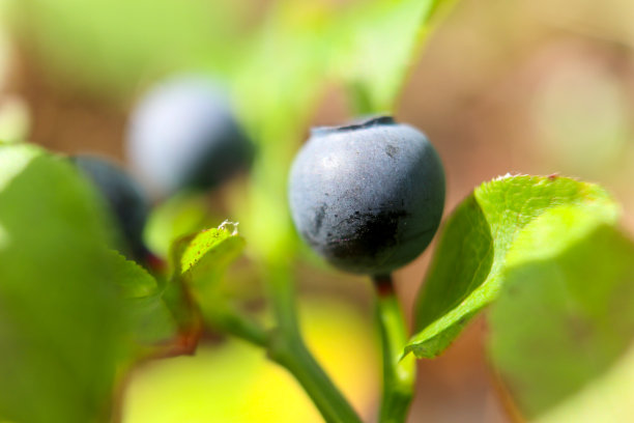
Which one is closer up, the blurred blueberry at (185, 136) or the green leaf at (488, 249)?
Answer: the green leaf
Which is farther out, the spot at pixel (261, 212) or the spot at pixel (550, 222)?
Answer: the spot at pixel (261, 212)
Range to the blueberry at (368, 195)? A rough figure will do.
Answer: approx. 5 cm
